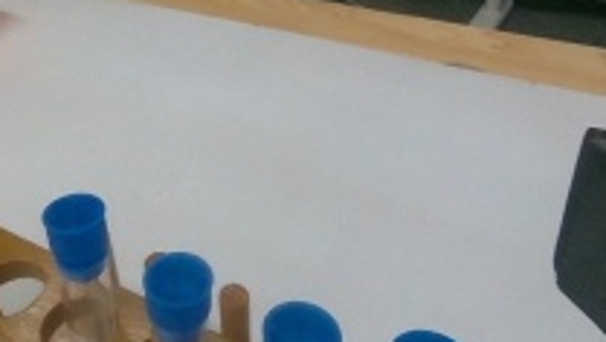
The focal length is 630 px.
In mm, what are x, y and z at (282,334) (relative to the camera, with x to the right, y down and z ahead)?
(-5, 35, 139)

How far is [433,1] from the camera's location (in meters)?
1.909

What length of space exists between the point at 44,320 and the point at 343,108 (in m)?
0.262

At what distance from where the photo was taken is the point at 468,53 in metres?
0.493

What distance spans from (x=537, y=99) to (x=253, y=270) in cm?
21.6

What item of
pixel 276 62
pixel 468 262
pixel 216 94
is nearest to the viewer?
pixel 468 262

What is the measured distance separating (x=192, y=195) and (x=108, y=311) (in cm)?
17.5

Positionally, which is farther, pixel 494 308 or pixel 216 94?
pixel 216 94

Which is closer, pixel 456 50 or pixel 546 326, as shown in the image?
pixel 546 326

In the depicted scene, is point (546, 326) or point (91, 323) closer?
point (91, 323)

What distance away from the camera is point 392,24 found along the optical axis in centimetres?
53.2

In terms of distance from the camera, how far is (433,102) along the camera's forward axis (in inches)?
16.21

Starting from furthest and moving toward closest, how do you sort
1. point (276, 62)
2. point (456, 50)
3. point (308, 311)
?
1. point (456, 50)
2. point (276, 62)
3. point (308, 311)

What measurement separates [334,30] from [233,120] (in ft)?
0.546

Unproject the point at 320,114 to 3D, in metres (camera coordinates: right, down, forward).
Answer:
(0.009, -0.036, 0.403)

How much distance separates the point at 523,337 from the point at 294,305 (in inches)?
6.78

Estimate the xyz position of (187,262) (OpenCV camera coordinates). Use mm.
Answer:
(-28, 22, 151)

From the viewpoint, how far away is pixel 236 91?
0.423 metres

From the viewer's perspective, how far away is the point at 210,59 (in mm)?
457

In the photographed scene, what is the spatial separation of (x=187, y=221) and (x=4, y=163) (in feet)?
0.424

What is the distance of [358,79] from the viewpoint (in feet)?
1.423

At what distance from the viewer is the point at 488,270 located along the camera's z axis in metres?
0.310

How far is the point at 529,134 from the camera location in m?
0.388
